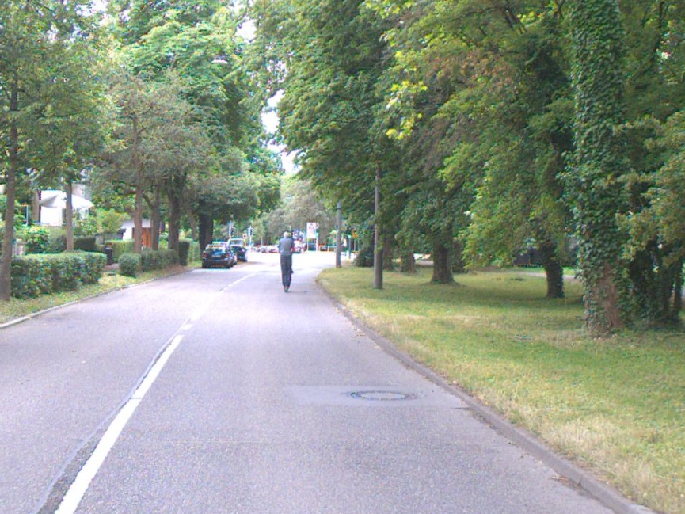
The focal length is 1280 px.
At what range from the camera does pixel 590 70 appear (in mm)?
18639

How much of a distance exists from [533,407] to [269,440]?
255 centimetres

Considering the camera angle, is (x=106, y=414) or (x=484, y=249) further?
(x=484, y=249)

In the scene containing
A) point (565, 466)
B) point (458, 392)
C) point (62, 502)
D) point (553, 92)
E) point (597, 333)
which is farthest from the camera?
point (553, 92)

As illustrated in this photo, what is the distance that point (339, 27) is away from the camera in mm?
38224

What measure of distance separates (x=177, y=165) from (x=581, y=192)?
41880 millimetres

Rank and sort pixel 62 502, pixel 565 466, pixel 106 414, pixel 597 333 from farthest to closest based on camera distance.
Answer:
pixel 597 333, pixel 106 414, pixel 565 466, pixel 62 502

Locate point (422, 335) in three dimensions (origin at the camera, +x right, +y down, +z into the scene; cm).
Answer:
(121, 114, 1961)

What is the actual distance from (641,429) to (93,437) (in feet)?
13.9

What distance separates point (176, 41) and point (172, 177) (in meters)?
7.10

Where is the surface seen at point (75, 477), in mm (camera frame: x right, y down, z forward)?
(-1760, 1384, 8359)

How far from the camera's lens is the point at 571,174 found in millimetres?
18860

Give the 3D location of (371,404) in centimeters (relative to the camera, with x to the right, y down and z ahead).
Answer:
(28, 136, 1247)

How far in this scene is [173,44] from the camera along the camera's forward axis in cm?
6638

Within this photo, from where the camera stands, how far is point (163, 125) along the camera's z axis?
176 feet

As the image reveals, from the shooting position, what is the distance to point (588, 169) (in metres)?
18.5

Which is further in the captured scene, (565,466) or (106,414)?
(106,414)

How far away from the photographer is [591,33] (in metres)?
18.6

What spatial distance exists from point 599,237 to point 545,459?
956cm

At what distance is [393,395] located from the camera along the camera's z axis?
1320 cm

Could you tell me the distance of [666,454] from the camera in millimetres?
8692

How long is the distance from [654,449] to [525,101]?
13785 mm

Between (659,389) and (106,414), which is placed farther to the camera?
(659,389)
